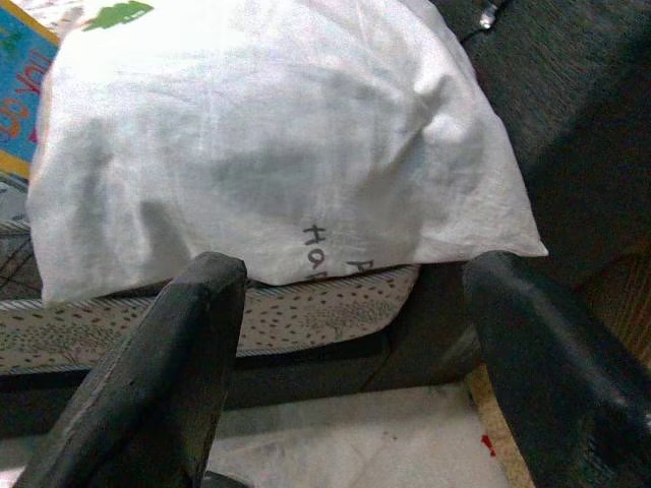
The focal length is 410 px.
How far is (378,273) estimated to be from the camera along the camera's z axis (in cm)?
40.0

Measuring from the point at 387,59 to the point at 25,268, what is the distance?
31.0cm

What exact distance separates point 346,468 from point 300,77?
58.6 centimetres

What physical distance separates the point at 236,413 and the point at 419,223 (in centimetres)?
47.6

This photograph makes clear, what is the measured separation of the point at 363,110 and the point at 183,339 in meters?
0.239

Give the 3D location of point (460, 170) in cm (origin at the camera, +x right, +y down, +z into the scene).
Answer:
(9.8, -5.1, 30.2)

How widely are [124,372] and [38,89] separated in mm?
311

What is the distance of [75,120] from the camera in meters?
0.261

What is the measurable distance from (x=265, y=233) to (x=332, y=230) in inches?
1.96

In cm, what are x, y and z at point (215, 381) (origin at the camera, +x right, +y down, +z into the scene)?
(-2.1, 2.7, 7.9)

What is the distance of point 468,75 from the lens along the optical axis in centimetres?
29.1

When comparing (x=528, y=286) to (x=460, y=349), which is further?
(x=460, y=349)

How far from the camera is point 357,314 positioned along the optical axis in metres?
0.470

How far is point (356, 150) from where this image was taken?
28.2 centimetres

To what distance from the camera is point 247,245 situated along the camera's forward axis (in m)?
0.298

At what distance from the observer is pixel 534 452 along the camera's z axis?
0.075 metres

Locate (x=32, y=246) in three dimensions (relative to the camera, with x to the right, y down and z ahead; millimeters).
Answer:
(-222, 5, 311)

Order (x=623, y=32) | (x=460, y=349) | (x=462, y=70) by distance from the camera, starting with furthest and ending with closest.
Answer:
(x=460, y=349) > (x=462, y=70) > (x=623, y=32)

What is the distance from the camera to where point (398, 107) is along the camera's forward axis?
0.280 m

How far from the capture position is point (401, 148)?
0.291 metres

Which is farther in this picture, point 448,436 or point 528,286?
point 448,436

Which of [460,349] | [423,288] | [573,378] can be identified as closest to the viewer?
[573,378]

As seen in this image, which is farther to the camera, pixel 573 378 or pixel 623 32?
pixel 623 32
